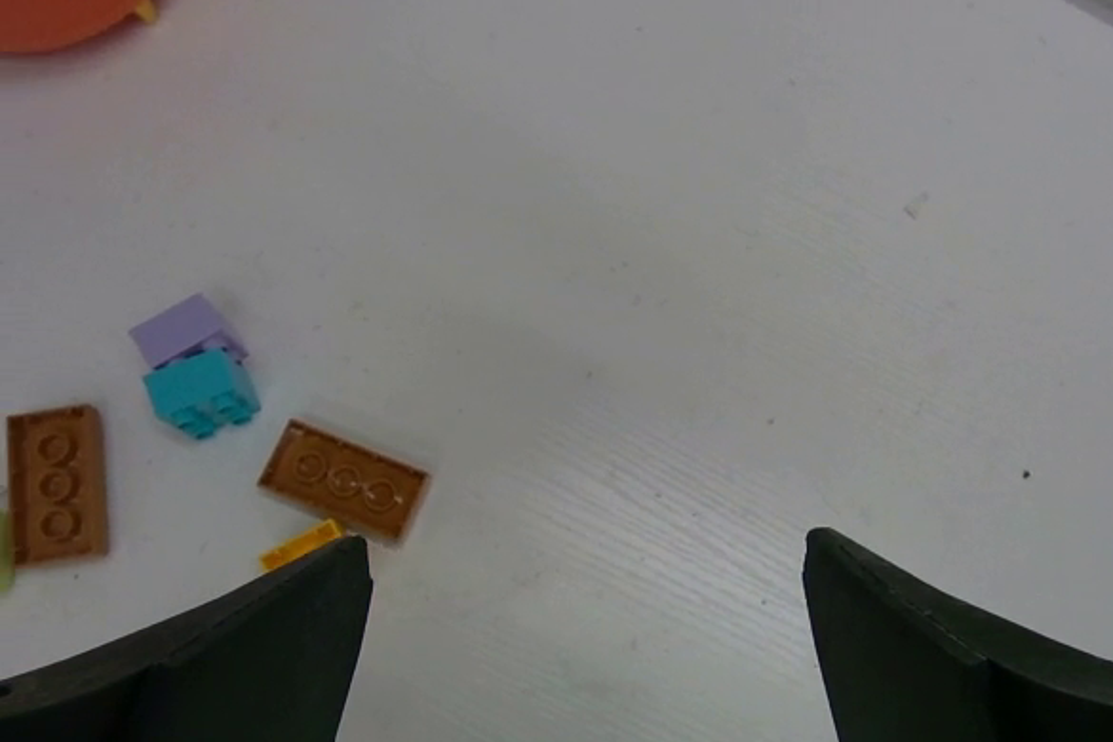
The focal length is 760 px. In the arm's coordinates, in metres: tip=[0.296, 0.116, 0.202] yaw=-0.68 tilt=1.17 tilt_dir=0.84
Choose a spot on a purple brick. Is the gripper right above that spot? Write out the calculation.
Purple brick: at (193, 328)
Spot straight below the gripper: (554, 621)
Gap right in the picture ≈ -0.149 m
Gap up in the picture ≈ 0.112 m
Picture right, in the arm's axes = (cos(yaw), sin(yaw)) = (cos(-0.68), sin(-0.68)) = (0.778, -0.629)
Picture up, in the arm's axes = (-sin(yaw), cos(yaw)) = (0.629, 0.778)
Move = gap right × picture right + gap up × picture up = -0.149 × (0.778, -0.629) + 0.112 × (0.629, 0.778) = (-0.045, 0.181) m
Goal = tip + move = (0.296, 0.116) + (-0.045, 0.181) = (0.251, 0.297) m
Length of the move = √((-0.045)² + 0.181²) = 0.187 m
Lined up (within 0.02 m)? 0.187 ≥ 0.02, so no
